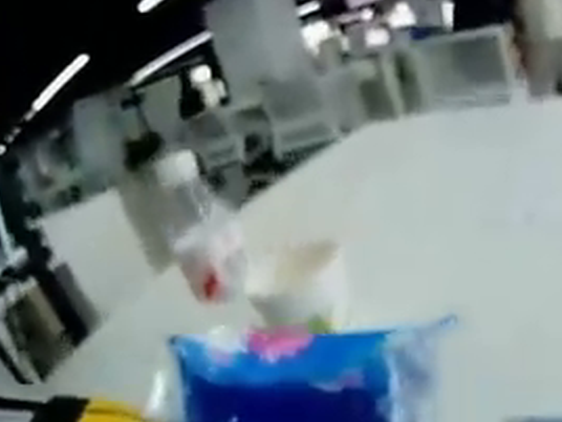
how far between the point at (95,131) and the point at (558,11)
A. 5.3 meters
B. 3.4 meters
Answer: A
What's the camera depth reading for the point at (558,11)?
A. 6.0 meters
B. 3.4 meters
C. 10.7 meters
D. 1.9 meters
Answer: D
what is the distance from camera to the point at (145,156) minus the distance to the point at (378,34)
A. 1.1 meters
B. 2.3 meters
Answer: B
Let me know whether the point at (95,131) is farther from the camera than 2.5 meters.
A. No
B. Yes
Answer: B
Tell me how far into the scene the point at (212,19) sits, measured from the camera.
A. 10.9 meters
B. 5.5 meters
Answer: B
